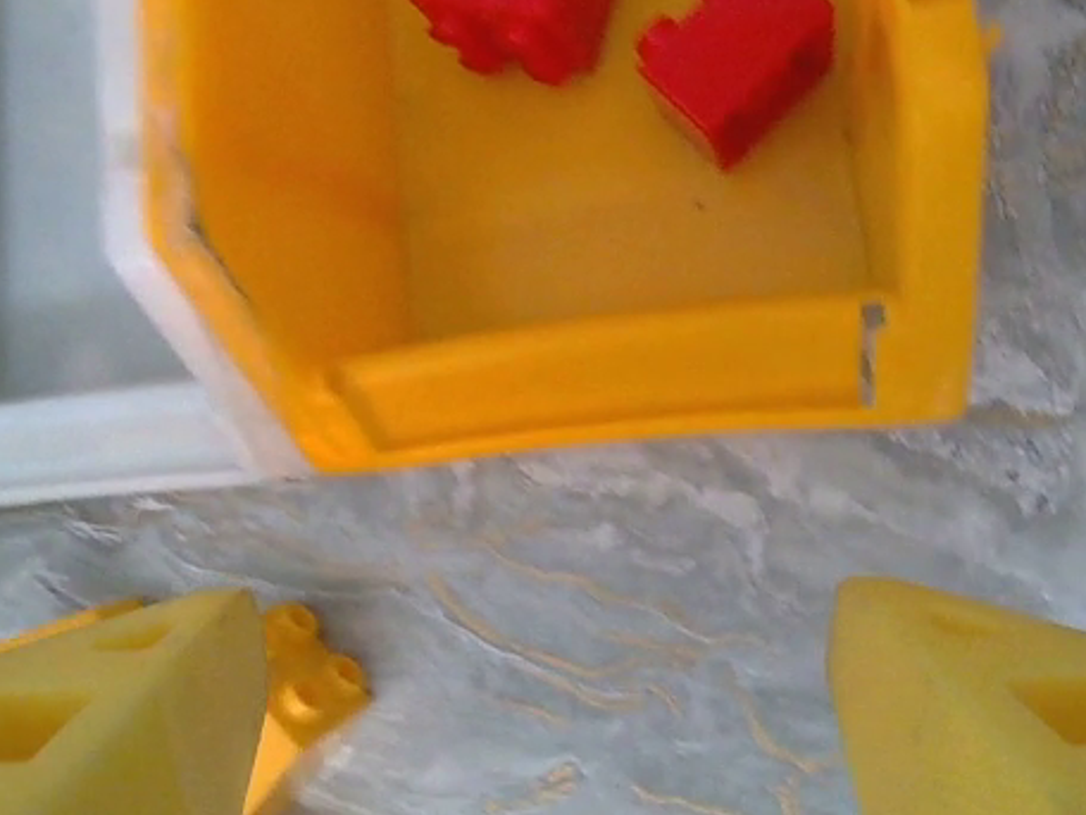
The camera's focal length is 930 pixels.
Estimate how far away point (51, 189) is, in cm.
25.1
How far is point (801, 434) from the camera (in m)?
0.189
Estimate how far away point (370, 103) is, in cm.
20.5
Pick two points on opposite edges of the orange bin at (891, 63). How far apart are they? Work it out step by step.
Real size: about 12.4 cm
Opposite edges: (136, 92), (986, 83)
Size in the image = sqrt((986 - 136)^2 + (92 - 83)^2) = 850 px
